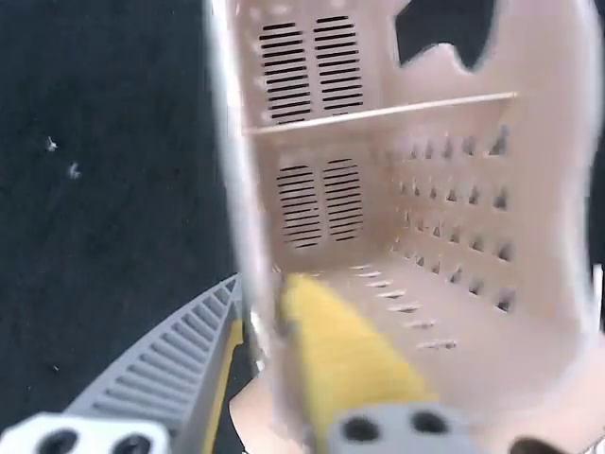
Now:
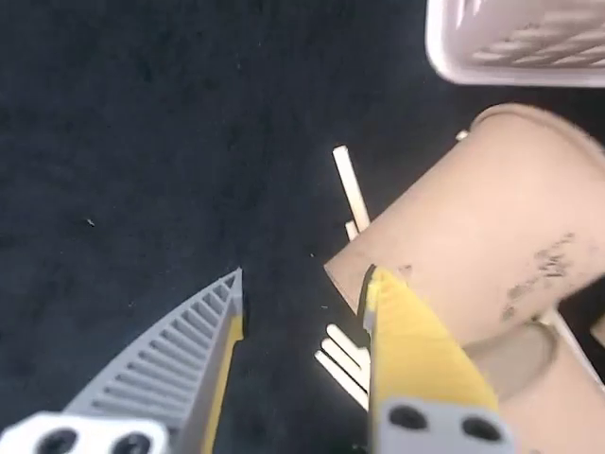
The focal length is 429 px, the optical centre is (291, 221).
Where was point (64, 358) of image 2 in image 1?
out of view
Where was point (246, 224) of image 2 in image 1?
hidden
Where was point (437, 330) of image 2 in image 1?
on the gripper
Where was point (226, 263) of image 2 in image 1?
hidden
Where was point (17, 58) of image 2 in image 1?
out of view
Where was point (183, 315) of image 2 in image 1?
on the gripper
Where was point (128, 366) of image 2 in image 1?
on the gripper
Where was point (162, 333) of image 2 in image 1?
on the gripper
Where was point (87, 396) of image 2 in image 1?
on the gripper
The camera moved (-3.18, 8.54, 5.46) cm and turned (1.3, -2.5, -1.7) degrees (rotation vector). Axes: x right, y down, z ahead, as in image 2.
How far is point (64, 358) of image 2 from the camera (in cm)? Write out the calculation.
In image 1: out of view, so can't triangulate
Estimated depth ≈ 20.9 cm
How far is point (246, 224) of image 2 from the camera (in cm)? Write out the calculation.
In image 1: hidden, so can't triangulate
Estimated depth ≈ 20.2 cm
